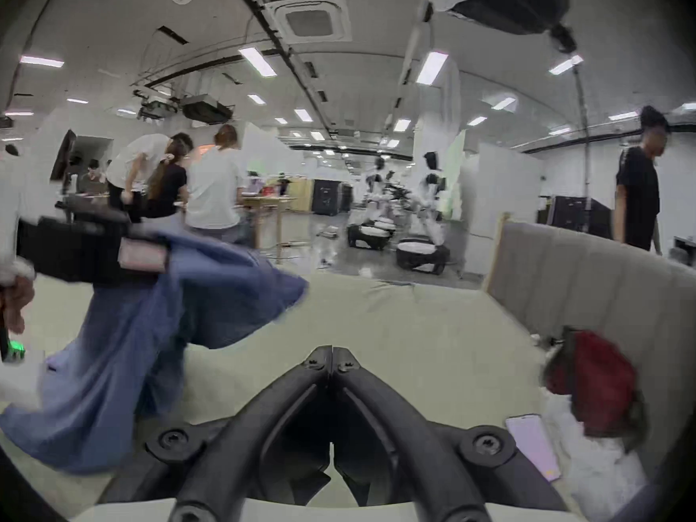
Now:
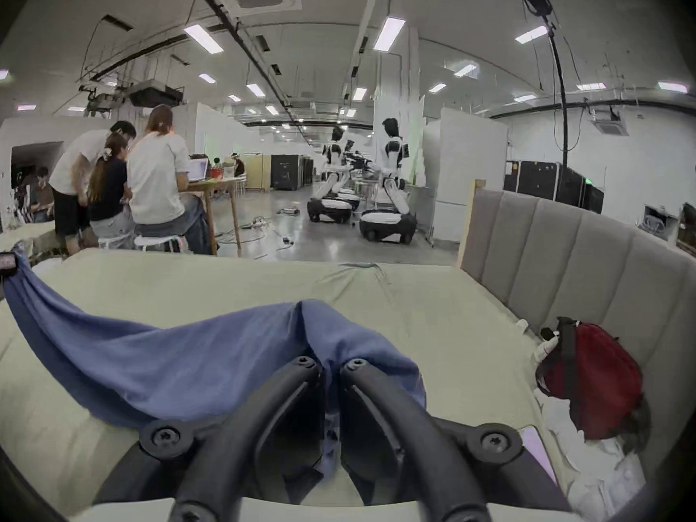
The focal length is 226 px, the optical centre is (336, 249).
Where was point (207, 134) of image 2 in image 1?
[253, 153]
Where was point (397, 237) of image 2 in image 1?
[430, 267]
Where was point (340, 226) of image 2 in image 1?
[376, 253]
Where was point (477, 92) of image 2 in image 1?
[515, 126]
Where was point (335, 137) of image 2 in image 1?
[377, 166]
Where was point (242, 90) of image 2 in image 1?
[289, 114]
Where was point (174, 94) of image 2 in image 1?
[225, 111]
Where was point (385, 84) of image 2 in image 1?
[427, 116]
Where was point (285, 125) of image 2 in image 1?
[328, 151]
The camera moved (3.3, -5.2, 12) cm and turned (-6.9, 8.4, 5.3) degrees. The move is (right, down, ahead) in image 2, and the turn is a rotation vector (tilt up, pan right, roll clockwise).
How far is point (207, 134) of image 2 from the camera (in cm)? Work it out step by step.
In image 1: (253, 153)
Lens distortion: too large to triangulate
Depth ≈ 558.6 cm
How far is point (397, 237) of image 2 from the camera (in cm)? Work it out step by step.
In image 1: (430, 267)
Lens distortion: small
With the camera's turn undone = (430, 267) rotated by (6.9, -8.4, -5.3) degrees = (393, 233)
Disparity in x = 393 − 397 = -4 px, too small to triangulate
Depth ≈ 267.4 cm
